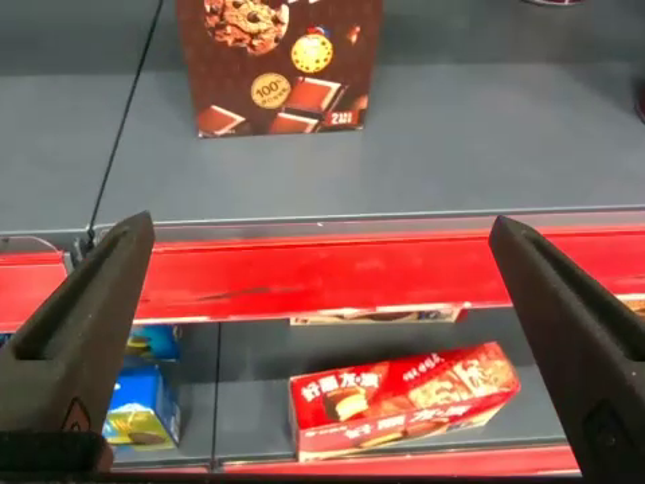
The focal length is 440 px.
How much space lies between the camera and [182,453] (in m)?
0.499

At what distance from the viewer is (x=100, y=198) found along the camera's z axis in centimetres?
20.2

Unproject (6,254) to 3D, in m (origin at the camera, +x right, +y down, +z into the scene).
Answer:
(-0.141, 0.006, 0.186)

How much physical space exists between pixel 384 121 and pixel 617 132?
0.413 feet

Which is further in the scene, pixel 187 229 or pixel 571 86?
pixel 571 86

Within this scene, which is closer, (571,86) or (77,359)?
(77,359)

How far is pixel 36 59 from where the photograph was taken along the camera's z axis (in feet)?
0.895

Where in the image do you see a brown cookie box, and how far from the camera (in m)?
[278,66], 0.204 m

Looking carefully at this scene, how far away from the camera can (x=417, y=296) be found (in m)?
0.207

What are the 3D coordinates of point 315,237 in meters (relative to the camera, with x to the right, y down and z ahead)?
(-0.004, -0.002, 0.195)

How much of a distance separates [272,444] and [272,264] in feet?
1.281

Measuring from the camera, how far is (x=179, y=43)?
0.291 metres

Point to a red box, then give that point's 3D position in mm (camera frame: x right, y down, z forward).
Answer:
(405,395), at (81, 153, 441)

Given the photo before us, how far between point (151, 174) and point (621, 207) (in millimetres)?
223

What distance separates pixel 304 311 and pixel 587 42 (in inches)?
10.84

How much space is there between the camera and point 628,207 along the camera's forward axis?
210mm

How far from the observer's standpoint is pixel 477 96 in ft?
0.865

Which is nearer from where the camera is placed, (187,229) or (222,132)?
(187,229)

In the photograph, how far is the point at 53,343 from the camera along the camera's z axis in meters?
0.077
